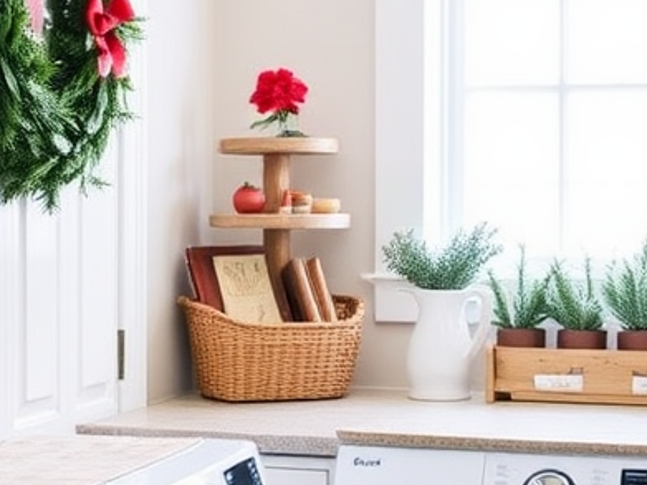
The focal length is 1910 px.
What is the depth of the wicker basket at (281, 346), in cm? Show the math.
Edge pixels: (188, 346), (360, 346)
Real size: about 32.8 cm
Apparent size = 360 - 188 = 172 px
Distance = focal length * real size / apparent size = 1910 * 32.8 / 172 = 364.2 cm
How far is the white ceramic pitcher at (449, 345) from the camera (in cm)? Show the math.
Edge pixels: (449, 290), (449, 401)
Real size: about 21.1 cm
Apparent size = 401 - 290 = 111 px
Distance = focal length * real size / apparent size = 1910 * 21.1 / 111 = 363.1 cm
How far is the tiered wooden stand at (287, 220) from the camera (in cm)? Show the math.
Edge pixels: (274, 134), (275, 284)
Real size: about 29.3 cm
Apparent size = sqrt((275 - 274)^2 + (284 - 134)^2) = 150 px
Distance = focal length * real size / apparent size = 1910 * 29.3 / 150 = 373.1 cm
